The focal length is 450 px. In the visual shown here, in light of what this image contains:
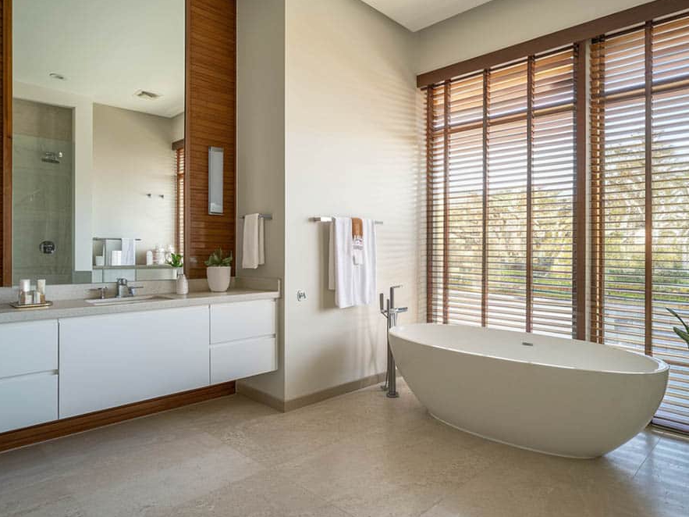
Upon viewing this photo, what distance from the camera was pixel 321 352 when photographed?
3403mm

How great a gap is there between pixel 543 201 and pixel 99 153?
10.2 feet

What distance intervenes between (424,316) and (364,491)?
224 centimetres

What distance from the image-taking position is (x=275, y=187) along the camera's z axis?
10.6 ft

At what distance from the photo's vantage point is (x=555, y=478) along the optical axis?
2.26 metres

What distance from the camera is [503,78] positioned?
366 centimetres

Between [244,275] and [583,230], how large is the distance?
2.49 metres

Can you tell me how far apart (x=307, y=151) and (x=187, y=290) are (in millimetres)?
1294

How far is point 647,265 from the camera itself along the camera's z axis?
2.93 meters

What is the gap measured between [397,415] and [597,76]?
276 centimetres

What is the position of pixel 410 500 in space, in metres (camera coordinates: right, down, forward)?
(0.30, 1.11, 2.06)

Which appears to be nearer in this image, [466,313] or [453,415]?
[453,415]

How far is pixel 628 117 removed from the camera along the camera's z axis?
304cm

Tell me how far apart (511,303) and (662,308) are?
3.23ft

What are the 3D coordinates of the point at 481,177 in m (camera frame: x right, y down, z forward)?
(1.14, -0.68, 3.78)

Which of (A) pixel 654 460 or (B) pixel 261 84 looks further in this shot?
(B) pixel 261 84

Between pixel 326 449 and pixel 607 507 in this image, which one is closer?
pixel 607 507

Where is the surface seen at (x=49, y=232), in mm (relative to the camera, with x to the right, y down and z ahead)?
(-1746, -155, 2638)

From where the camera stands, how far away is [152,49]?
10.1 feet

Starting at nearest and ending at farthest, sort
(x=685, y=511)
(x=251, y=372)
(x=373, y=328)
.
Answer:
1. (x=685, y=511)
2. (x=251, y=372)
3. (x=373, y=328)

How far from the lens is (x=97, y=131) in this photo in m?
2.83

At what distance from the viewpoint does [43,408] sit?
220cm

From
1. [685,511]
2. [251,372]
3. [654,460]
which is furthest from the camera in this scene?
[251,372]
